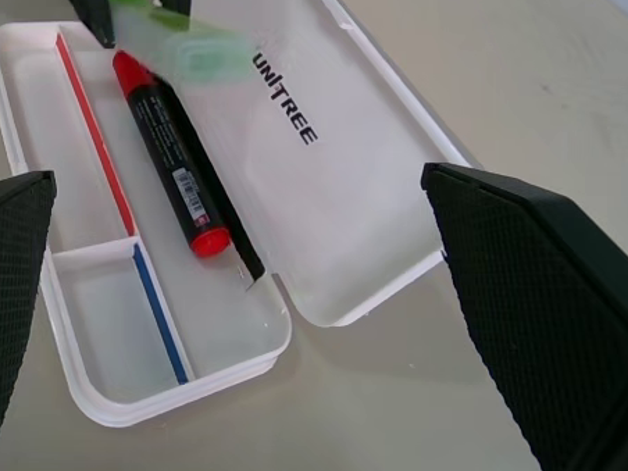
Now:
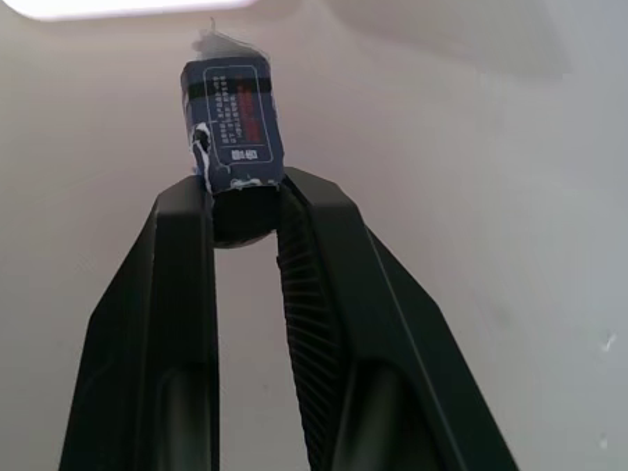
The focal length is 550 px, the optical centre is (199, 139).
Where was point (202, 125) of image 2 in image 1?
out of view
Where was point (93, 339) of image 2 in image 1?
on the gripper
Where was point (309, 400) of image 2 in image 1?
on the gripper
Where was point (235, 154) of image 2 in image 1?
out of view
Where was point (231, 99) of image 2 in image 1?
out of view
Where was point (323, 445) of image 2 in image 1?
on the gripper
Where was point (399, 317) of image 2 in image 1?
on the gripper
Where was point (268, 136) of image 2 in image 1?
out of view
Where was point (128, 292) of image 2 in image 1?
on the gripper
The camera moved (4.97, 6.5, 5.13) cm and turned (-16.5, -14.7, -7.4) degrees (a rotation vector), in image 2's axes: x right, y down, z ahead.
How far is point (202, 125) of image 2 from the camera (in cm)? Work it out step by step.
Match in image 1: out of view, so can't triangulate
Depth ≈ 9.5 cm
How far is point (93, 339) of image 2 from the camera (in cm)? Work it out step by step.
Match in image 1: it moves with the camera, so can't triangulate
Depth ≈ 6.5 cm
